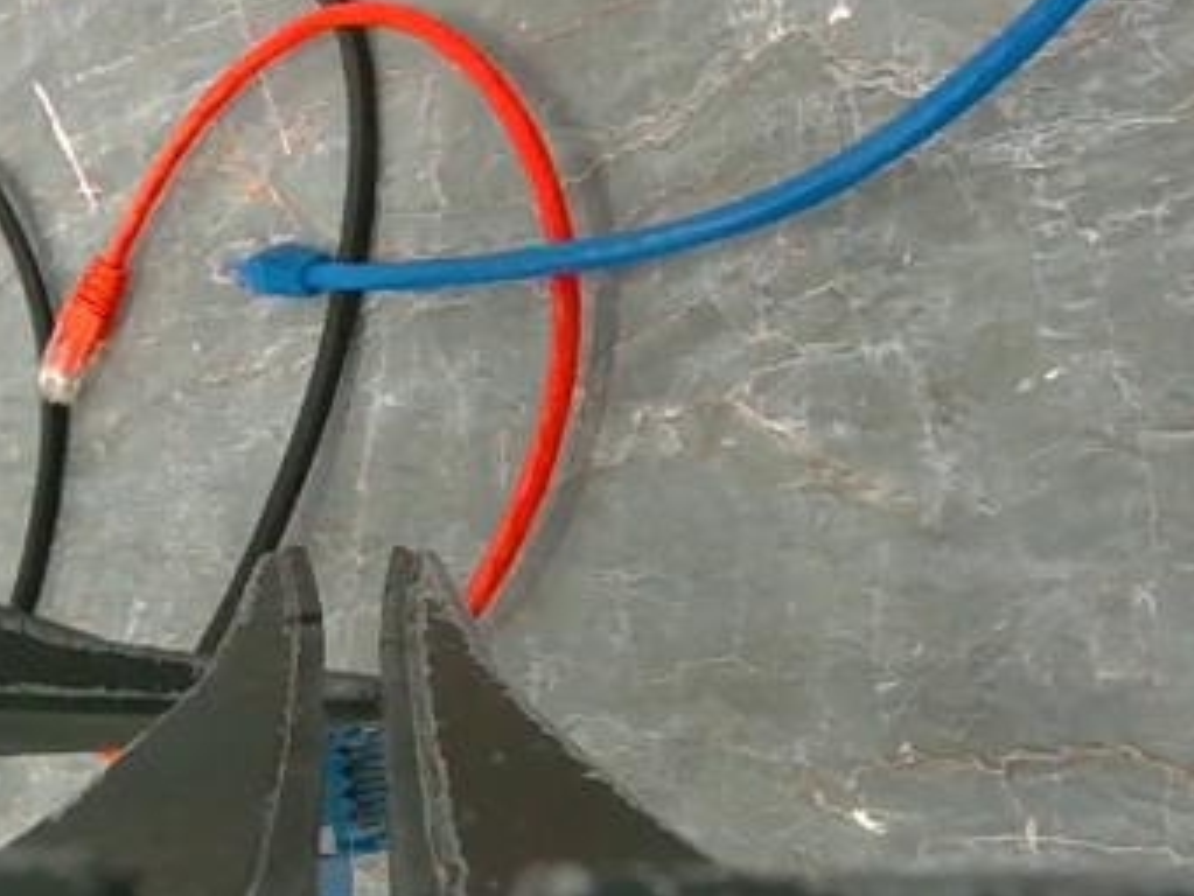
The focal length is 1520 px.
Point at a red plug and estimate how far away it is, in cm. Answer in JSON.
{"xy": [92, 309], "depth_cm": 42.8}
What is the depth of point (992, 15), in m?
0.26
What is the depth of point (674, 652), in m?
0.28
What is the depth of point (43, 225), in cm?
47.8
